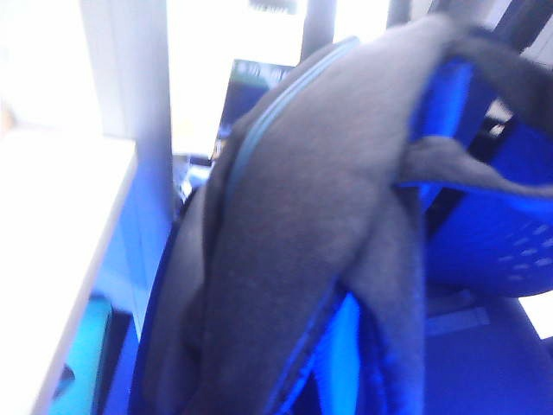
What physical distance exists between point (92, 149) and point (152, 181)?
2.24 inches

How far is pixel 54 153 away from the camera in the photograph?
1.008 feet

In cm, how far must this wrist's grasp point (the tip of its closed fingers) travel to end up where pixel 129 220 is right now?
32.8

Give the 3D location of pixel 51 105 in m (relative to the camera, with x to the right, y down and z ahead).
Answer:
(-0.172, -0.077, 0.292)

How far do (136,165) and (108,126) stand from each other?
0.125 ft

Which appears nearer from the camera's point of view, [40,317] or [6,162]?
[40,317]

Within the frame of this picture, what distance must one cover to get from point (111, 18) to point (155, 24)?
0.087 feet

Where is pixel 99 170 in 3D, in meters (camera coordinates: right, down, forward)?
(-0.143, -0.029, 0.306)

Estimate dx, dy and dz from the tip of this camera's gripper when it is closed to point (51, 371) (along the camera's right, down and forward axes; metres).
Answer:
(-0.117, 0.051, 0.120)

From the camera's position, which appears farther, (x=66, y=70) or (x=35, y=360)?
(x=66, y=70)

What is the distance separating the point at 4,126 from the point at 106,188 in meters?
0.09

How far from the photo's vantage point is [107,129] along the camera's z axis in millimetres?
310

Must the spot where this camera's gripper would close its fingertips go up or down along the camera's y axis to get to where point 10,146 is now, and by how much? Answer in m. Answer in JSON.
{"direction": "up", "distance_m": 0.086}

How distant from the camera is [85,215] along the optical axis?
0.28 meters

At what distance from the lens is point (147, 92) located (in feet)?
0.95

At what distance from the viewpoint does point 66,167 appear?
0.987 ft

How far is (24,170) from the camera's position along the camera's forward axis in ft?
0.95

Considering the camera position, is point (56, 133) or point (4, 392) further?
point (56, 133)

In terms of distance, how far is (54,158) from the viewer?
30.4cm

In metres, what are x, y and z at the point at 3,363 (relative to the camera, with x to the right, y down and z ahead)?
(-0.149, 0.082, 0.208)

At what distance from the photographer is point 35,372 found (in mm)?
209

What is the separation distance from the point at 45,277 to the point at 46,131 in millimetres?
130

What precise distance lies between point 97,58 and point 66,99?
4.6 centimetres

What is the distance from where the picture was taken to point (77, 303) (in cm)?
24.0
